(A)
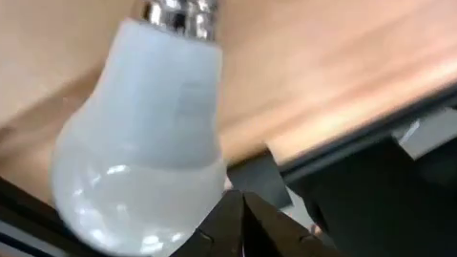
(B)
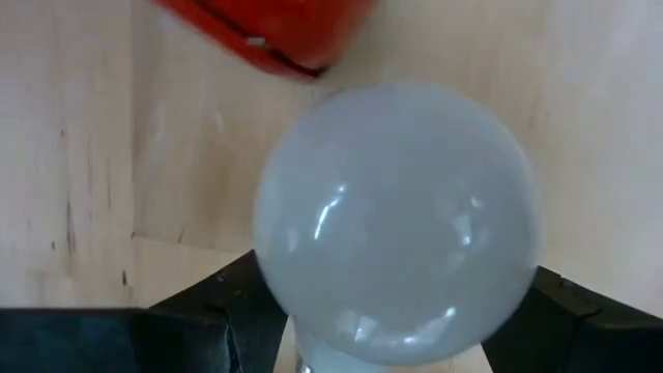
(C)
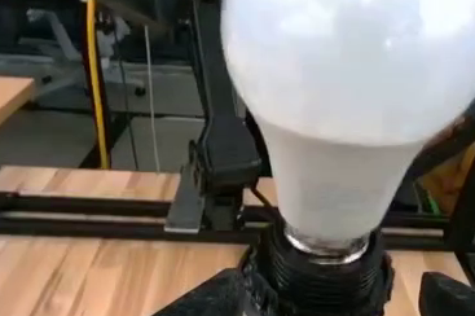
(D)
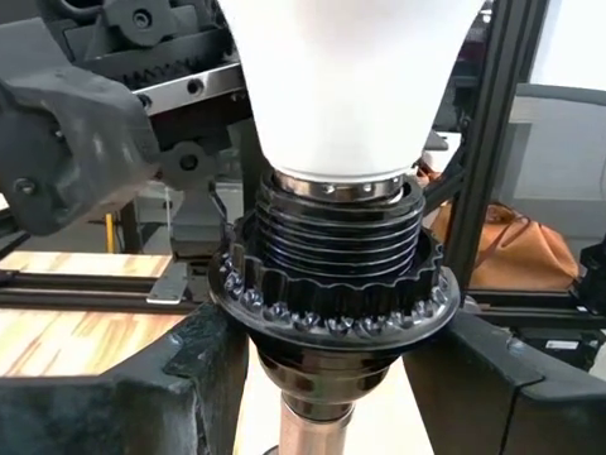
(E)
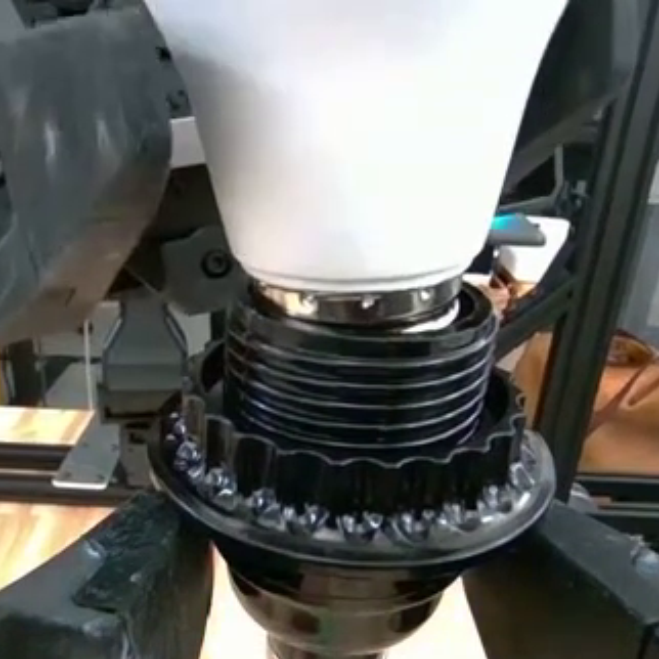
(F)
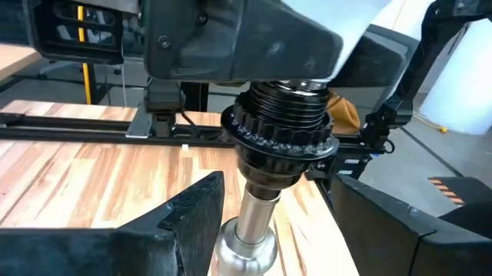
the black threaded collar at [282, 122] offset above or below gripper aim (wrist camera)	up 28 millimetres
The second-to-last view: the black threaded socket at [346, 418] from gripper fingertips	37 millimetres
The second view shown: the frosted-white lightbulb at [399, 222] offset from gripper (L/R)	right 3 millimetres
